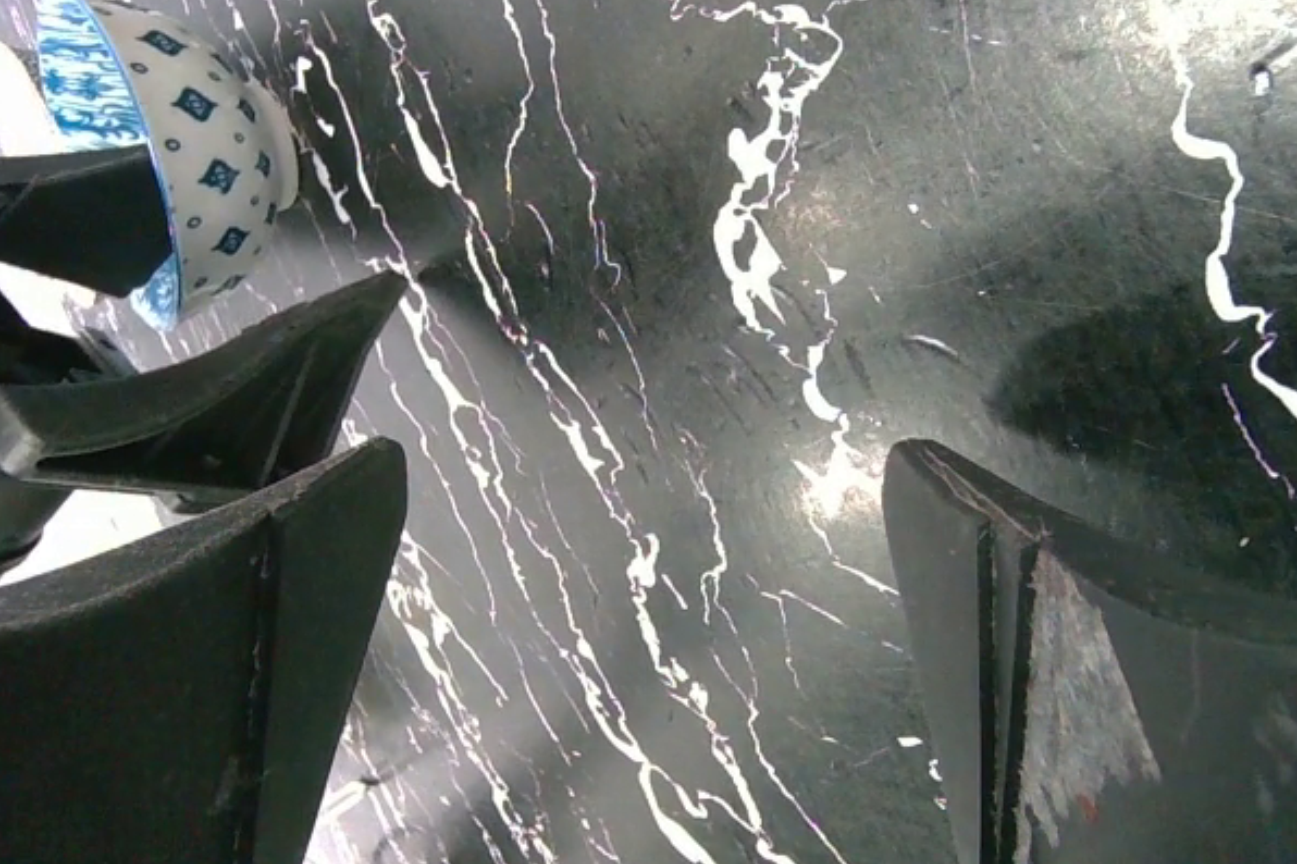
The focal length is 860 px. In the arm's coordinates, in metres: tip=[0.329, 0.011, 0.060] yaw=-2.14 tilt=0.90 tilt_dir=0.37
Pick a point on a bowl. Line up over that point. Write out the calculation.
Bowl: pixel (131, 77)
Going straight down, the gripper lands at: (807, 374)
Gap right in the image ~ -0.212 m
Gap up in the image ~ 0.049 m
Image right, in the arm's axes = (cos(yaw), sin(yaw)) = (cos(-2.14), sin(-2.14)) = (-0.539, -0.842)
Image up, in the arm's axes = (-sin(yaw), cos(yaw)) = (0.842, -0.539)
Move = gap right * image right + gap up * image up = -0.212 * (-0.539, -0.842) + 0.049 * (0.842, -0.539) = (0.156, 0.152) m
Target = tip + move = (0.329, 0.011) + (0.156, 0.152) = (0.485, 0.163) m
Length of the move = sqrt(0.156**2 + 0.152**2) = 0.218 m
Lined up already (within 0.02 m)? 0.218 >= 0.02, so no
